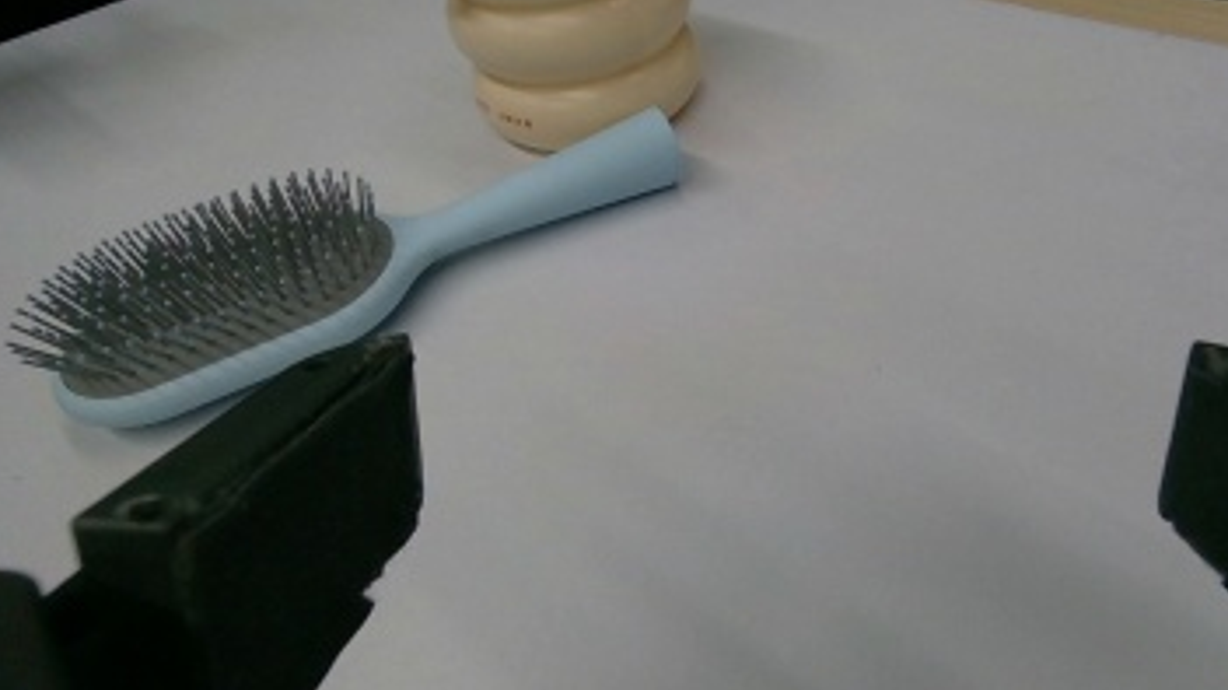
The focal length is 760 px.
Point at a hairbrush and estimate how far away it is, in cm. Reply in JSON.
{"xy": [236, 302], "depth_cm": 24.7}
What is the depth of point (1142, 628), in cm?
16.8
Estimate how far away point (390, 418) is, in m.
0.078
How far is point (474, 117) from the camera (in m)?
0.361
